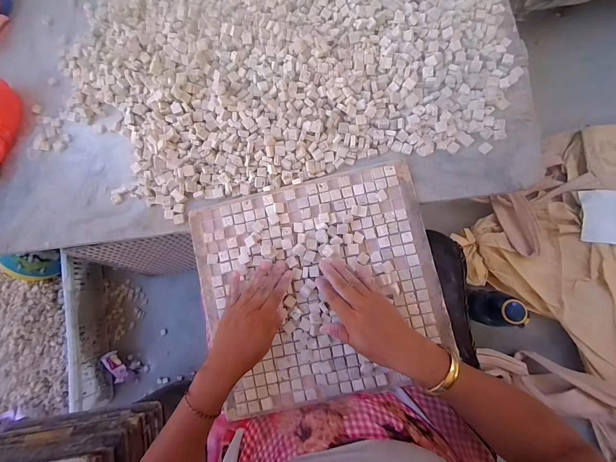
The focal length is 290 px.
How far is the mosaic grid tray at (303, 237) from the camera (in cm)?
42.7
